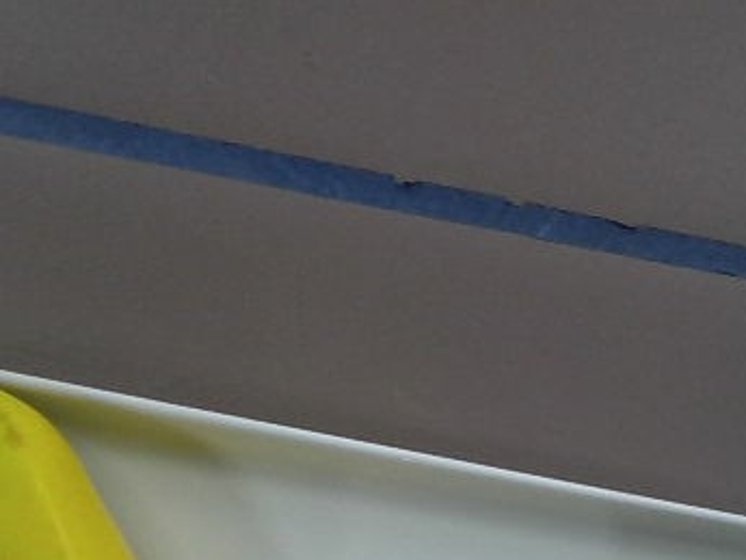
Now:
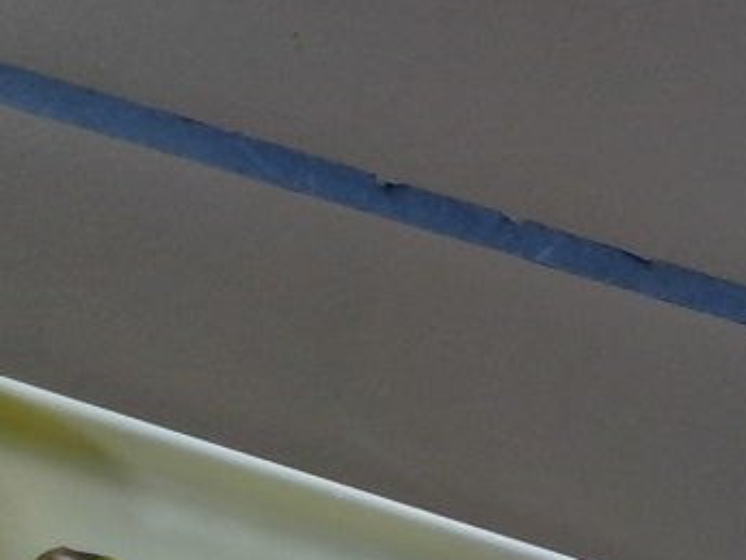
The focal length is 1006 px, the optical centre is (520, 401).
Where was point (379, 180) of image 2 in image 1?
[398, 180]
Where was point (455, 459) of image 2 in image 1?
[491, 415]
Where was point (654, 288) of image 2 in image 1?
[638, 250]
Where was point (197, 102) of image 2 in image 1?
[231, 126]
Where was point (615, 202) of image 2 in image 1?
[598, 177]
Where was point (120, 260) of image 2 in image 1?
[188, 276]
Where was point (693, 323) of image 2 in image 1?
[673, 277]
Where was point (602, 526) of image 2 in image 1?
[615, 456]
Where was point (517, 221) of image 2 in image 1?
[518, 204]
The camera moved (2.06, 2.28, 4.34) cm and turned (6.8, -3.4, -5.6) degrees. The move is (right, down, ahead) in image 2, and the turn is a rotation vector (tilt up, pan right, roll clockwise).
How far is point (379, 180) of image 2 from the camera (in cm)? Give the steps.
In image 1: (398, 180)
Lens distortion: small
Corrected for the turn = (398, 180) rotated by (-6.8, 3.4, 5.6) degrees = (476, 296)
Shift in y = 296 − 180 = 116 px
Pixels from centre = 296 − 401 = -105 px
Depth = (focal length × move down − pixels from centre × move ahead) ÷ shift = (1006 × 2.28 − (-105) × 4.34) ÷ 116 = (2293.68 − (-455.7)) ÷ 116 = 2749.38 ÷ 116 = 23.7 cm
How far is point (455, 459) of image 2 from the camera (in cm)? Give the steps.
In image 1: (491, 415)
Lens distortion: small
Corrected for the turn = (491, 415) rotated by (-6.8, 3.4, 5.6) degrees = (544, 535)
Shift in x = 544 − 455 = 89 px
Pixels from centre = 544 − 520 = 24 px
Depth = (focal length × move right − pixels from centre × move ahead) ÷ shift = (1006 × 2.06 − 24 × 4.34) ÷ 89 = (2072.36 − 104.16) ÷ 89 = 1968.2 ÷ 89 = 22.1 cm
